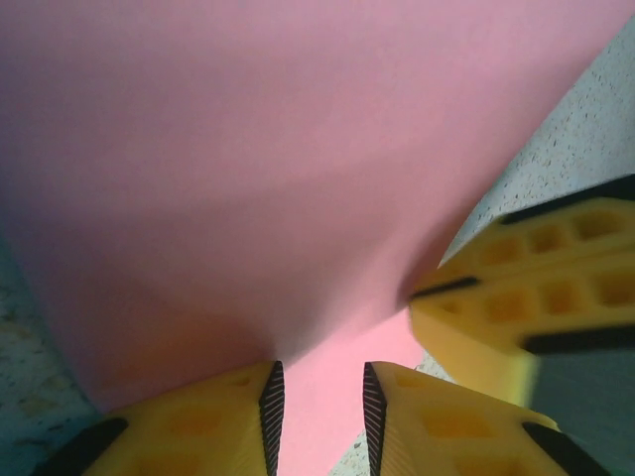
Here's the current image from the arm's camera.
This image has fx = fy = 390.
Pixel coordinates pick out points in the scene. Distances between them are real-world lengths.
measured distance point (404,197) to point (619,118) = 28 centimeters
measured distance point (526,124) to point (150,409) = 17 centimeters
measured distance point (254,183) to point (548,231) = 8 centimeters
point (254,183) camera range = 7 centimeters
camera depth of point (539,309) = 9 centimeters
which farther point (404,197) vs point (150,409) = Point (404,197)
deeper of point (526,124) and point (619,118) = Point (619,118)
